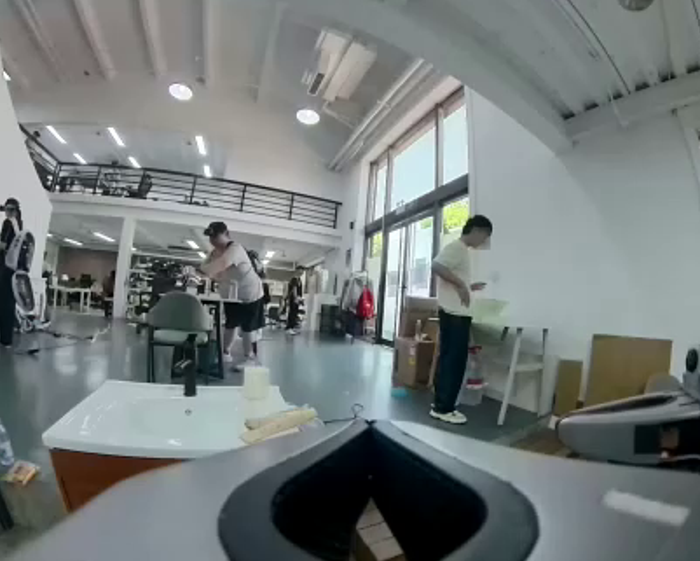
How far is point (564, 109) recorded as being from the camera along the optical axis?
5.802 feet

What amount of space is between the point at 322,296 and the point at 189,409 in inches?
252.20

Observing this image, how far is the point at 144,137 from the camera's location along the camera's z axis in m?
5.990

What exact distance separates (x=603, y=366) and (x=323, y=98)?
719.9 centimetres

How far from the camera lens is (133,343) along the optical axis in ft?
10.213

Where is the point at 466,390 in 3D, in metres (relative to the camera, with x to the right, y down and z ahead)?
(1.057, 1.002, 2.136)

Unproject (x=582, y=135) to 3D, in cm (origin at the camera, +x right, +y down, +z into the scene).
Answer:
(207.2, -135.7, 171.8)

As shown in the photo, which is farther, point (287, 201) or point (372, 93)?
point (287, 201)

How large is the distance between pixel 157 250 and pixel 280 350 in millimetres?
5950

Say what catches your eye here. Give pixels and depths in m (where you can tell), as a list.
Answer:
- brown cabinet (96, 477)
- small pale cup (253, 380): 0.827 m
- toothbrushes (274, 422): 0.618 m
- dark tap (187, 373): 0.761 m
- white sink (149, 422): 0.555 m

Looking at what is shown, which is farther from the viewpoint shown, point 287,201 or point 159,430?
point 287,201

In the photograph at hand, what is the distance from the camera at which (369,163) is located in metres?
6.658

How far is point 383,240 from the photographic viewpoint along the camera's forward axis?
557.4 centimetres

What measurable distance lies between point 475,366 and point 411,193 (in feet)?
12.349

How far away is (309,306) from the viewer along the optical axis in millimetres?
7294

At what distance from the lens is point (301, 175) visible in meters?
7.223

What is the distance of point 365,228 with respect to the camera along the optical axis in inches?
254.77

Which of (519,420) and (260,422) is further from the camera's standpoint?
(519,420)
